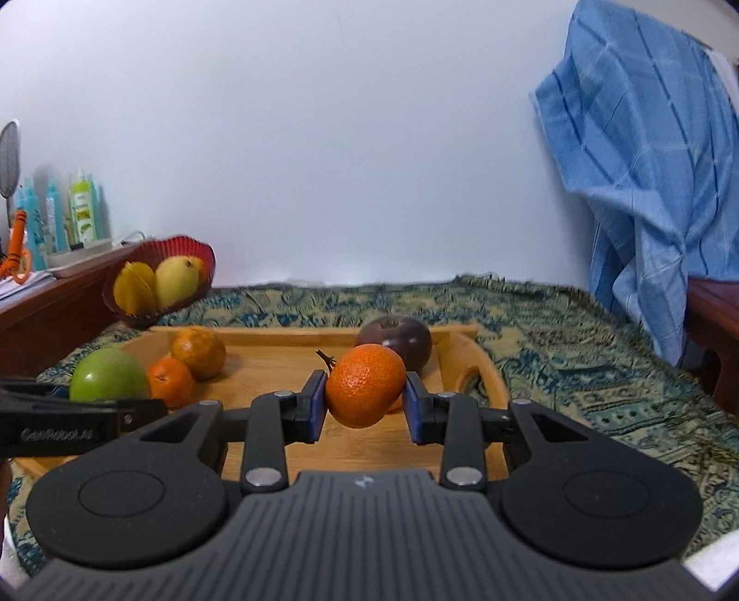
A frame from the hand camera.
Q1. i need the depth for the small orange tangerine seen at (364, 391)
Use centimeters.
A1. 11.9 cm

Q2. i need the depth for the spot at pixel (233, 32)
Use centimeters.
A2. 56.0 cm

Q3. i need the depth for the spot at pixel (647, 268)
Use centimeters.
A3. 39.6 cm

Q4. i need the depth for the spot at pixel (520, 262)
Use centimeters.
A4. 67.8 cm

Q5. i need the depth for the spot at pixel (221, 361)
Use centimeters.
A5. 29.8 cm

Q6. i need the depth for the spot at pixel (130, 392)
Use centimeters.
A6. 17.6 cm

